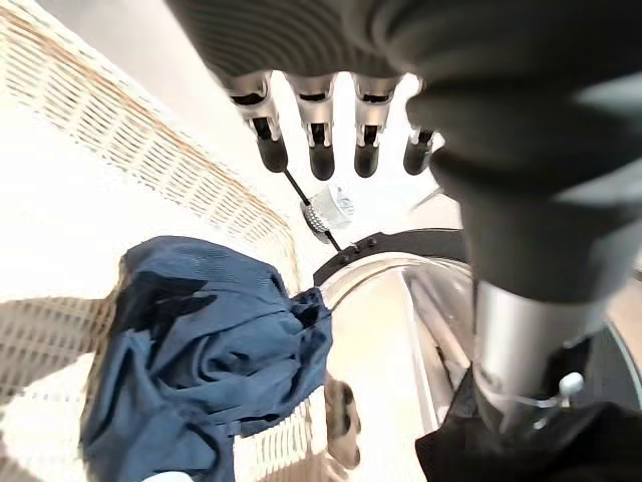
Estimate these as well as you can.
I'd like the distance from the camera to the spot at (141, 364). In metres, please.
It's about 0.192 m away.
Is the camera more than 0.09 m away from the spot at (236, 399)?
Yep.
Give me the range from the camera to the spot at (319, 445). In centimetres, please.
It's 28.6 cm away.
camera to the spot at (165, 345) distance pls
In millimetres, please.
I'd say 202 mm.
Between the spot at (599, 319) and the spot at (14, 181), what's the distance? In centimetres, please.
About 32.1 cm.
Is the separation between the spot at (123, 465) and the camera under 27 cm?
Yep.
